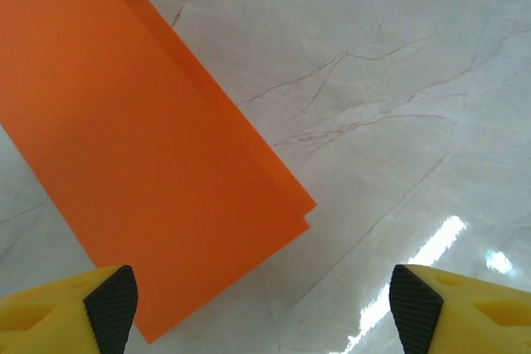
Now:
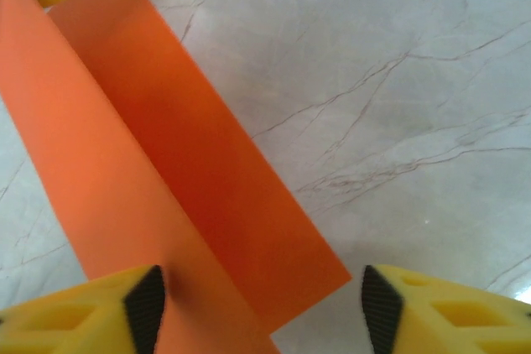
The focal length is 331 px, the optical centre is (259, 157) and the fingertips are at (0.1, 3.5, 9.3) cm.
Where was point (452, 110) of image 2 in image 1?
[376, 91]
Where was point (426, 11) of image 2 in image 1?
[357, 28]
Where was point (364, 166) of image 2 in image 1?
[322, 126]
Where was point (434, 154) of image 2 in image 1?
[366, 118]
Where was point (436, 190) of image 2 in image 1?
[368, 142]
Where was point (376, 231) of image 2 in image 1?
[331, 169]
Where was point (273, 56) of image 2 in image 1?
[253, 46]
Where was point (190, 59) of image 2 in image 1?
[181, 41]
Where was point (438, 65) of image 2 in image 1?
[366, 62]
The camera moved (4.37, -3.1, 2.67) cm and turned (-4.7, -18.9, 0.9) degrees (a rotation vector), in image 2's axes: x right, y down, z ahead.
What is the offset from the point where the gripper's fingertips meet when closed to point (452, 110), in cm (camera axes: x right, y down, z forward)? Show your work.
In image 1: (376, 91)
Lens distortion: small
With the camera's turn undone = (376, 91) rotated by (4.7, 18.9, -0.9) degrees = (524, 42)
Disparity in x = 524 - 452 = 72 px
Pixels from centre = 524 - 259 = 265 px
Depth = (focal length · move right - pixels from centre · move ahead) / disparity = (331 · 4.37 - 265 · 2.67) / 72 = (1446.47 - 707.55) / 72 = 738.92 / 72 = 10.3 cm
Right of the camera = (x - centre x) · depth / focal length = (452 - 259) · 10.3 / 331 = 6.0 cm
Down from the camera = (y - centre y) · depth / focal length = (110 - 157) · 10.3 / 331 = -1.5 cm
From the fingertips = (right, down, depth) - fingertips = (6.0, -1.5, 10.3) - (0.1, 3.5, 9.3) = (5.9, -5.0, 1.0) cm
Between the fingers? no
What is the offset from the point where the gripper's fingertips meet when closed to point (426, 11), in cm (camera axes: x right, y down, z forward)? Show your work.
In image 1: (357, 28)
Lens distortion: small
With the camera's turn undone = (357, 28) rotated by (4.7, 18.9, -0.9) degrees = (499, -34)
Disparity in x = 499 - 426 = 73 px
Pixels from centre = 499 - 259 = 240 px
Depth = (focal length · move right - pixels from centre · move ahead) / disparity = (331 · 4.37 - 240 · 2.67) / 73 = (1446.47 - 640.8) / 73 = 805.67 / 73 = 11.0 cm
Right of the camera = (x - centre x) · depth / focal length = (426 - 259) · 11.0 / 331 = 5.5 cm
Down from the camera = (y - centre y) · depth / focal length = (11 - 157) · 11.0 / 331 = -4.9 cm
From the fingertips = (right, down, depth) - fingertips = (5.5, -4.9, 11.0) - (0.1, 3.5, 9.3) = (5.4, -8.4, 1.7) cm
Between the fingers? no
